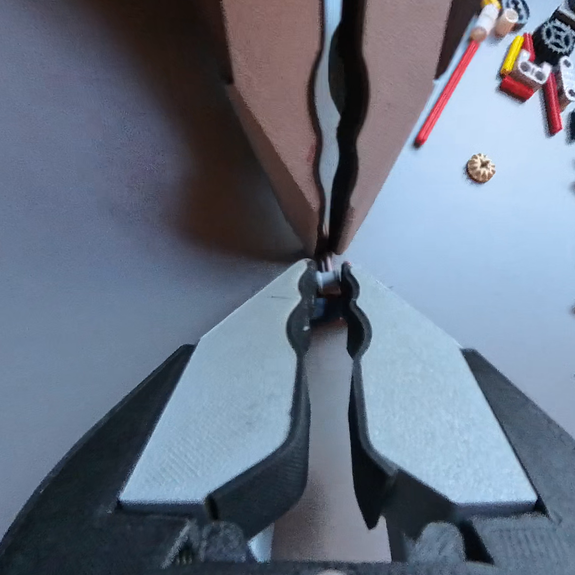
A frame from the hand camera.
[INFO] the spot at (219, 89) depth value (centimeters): 17.6
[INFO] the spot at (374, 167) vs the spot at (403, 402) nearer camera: spot at (403, 402)
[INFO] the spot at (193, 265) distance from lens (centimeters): 15.6
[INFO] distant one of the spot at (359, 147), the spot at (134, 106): spot at (134, 106)
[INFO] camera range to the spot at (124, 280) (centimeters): 15.2
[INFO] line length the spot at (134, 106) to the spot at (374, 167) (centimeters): 9.7
